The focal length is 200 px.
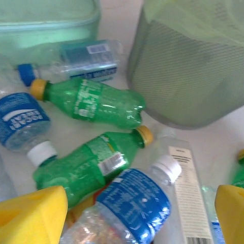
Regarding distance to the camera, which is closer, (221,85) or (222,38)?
(222,38)

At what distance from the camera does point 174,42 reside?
0.208 meters

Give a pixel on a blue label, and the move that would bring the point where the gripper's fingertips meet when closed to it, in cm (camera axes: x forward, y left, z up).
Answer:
(135, 203), offset (8.0, -0.3, -3.6)

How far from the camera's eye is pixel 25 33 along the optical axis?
0.898 feet

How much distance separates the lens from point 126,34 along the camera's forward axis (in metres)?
0.419

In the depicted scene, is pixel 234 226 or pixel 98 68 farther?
pixel 98 68

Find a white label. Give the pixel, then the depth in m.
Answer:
(185, 188), 0.228 m

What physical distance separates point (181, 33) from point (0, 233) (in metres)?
0.198

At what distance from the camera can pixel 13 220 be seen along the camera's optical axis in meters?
0.066

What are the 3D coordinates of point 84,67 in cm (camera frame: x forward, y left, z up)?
(30.1, 5.5, 8.0)

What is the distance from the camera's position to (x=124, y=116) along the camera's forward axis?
290 mm

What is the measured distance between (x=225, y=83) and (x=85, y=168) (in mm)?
187

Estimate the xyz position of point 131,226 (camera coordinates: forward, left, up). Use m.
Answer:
(0.164, -0.008, -0.086)

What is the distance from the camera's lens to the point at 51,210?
8.2 cm

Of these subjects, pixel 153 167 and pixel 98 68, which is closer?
pixel 153 167

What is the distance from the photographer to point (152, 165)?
21.8cm

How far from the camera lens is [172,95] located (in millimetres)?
275

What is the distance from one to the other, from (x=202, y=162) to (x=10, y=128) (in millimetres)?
288

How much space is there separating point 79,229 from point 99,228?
2.5 cm
